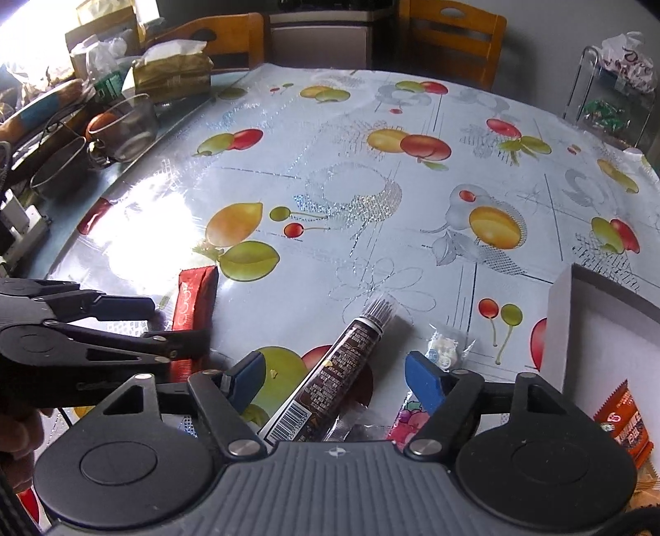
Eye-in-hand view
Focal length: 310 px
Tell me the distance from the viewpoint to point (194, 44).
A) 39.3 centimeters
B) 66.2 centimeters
A
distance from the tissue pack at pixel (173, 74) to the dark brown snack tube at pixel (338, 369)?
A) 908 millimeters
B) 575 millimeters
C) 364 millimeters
B
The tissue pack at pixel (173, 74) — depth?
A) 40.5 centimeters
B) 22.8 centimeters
A
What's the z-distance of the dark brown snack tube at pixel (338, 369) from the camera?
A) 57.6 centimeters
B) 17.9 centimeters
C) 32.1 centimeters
B
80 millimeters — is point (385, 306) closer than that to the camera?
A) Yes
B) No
B
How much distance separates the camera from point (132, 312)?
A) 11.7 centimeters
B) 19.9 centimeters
B
